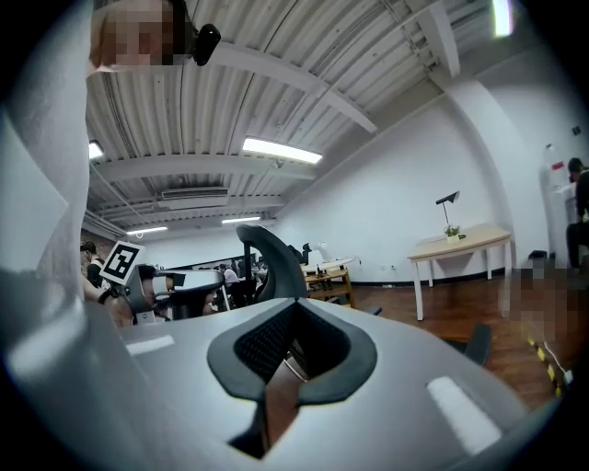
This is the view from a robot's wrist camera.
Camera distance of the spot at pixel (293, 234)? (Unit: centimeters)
It's 446.8 cm away.
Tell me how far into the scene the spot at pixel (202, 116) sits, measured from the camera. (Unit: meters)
Maybe 1.238 m.
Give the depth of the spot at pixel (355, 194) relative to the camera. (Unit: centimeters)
Around 252.3 cm.
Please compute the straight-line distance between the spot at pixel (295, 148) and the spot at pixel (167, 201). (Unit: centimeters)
It's about 268.0 cm.
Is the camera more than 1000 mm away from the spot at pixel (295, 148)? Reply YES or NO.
YES
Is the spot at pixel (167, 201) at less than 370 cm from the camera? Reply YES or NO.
YES
